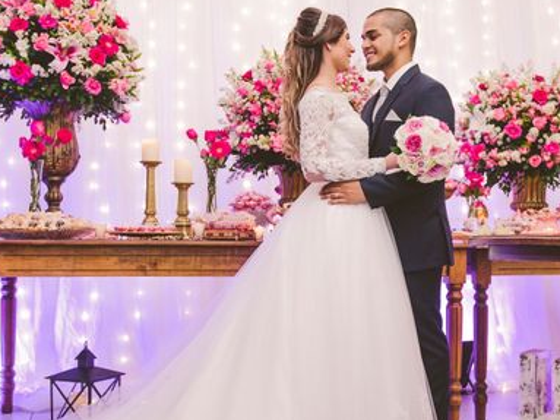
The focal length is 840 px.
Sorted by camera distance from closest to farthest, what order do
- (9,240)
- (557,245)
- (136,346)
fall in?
(557,245)
(9,240)
(136,346)

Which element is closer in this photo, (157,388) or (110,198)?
(157,388)

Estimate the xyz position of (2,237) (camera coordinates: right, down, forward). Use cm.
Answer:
(-127, 13, 399)

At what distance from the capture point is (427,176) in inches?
124

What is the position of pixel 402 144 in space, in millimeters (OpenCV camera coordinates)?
(462, -248, 3142)

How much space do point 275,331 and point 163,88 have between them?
2.58 meters

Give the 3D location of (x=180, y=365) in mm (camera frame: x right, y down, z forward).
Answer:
(-353, 553, 3013)

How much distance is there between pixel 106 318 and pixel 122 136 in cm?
107

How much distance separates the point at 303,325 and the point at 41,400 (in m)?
2.34

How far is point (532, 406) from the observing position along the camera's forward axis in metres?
4.42

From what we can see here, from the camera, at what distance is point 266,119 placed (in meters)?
4.22

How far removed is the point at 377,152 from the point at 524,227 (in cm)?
129

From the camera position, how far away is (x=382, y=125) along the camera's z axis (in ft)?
11.4

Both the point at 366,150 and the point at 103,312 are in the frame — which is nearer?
the point at 366,150

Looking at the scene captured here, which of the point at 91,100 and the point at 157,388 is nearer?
the point at 157,388

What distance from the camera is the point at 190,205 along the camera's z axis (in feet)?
16.6

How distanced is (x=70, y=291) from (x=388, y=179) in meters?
2.46

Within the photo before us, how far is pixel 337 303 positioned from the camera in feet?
9.79

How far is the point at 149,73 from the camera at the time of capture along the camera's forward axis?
16.8 ft

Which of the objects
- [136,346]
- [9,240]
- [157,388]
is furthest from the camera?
[136,346]

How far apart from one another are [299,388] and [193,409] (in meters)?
0.36

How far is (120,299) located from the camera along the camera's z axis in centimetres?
501

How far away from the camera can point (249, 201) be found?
4374 millimetres
